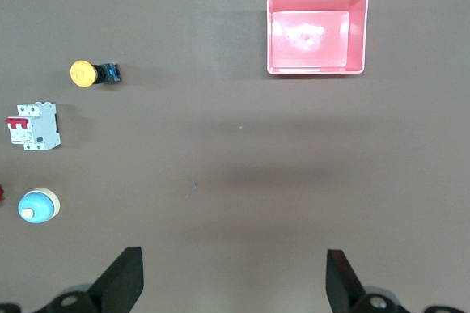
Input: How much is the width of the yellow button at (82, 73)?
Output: Maybe 4cm.
